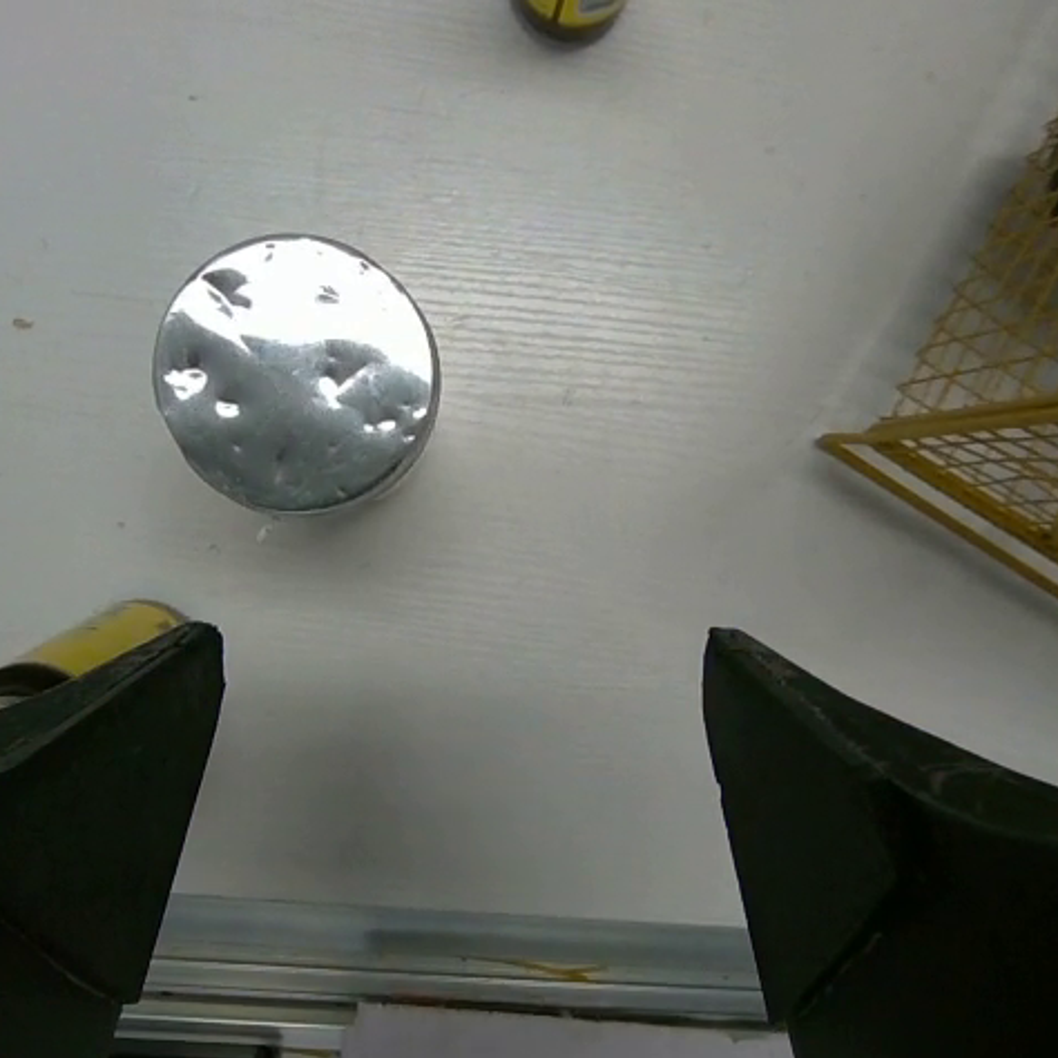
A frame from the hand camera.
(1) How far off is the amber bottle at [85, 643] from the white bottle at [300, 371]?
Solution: ~12.0 cm
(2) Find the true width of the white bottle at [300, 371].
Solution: ~5.8 cm
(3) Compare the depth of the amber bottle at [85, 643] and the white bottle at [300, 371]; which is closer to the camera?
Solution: the white bottle
